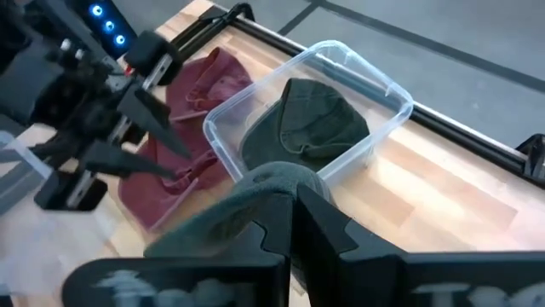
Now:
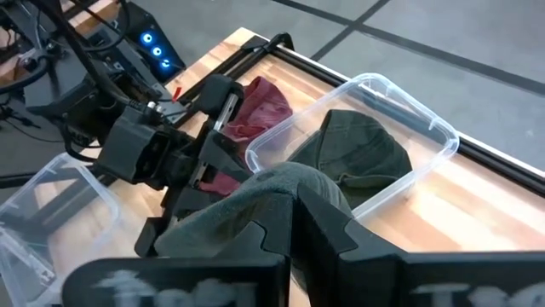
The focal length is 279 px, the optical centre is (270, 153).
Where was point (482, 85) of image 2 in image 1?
[437, 62]
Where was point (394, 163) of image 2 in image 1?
[354, 131]
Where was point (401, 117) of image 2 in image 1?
[359, 85]
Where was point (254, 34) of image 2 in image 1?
[212, 4]
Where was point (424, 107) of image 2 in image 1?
[381, 75]
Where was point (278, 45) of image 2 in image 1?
[237, 16]
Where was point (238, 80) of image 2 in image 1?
[197, 53]
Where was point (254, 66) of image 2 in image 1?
[213, 39]
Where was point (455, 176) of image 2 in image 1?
[410, 143]
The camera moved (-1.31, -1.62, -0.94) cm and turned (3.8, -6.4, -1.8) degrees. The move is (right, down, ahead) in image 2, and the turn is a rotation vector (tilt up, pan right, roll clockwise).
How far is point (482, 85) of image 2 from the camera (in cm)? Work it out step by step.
In image 1: (437, 62)
Lens distortion: small
Corrected for the turn = (437, 62) rotated by (-3.8, 6.4, 1.8) degrees = (481, 82)
Shift in y = 82 - 85 = -3 px, too small to triangulate
Depth ≈ 158.5 cm
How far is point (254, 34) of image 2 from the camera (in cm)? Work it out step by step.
In image 1: (212, 4)
Lens distortion: small
Corrected for the turn = (212, 4) rotated by (-3.8, 6.4, 1.8) degrees = (249, 28)
Shift in y = 28 - 34 = -6 px, too small to triangulate
Depth ≈ 84.7 cm
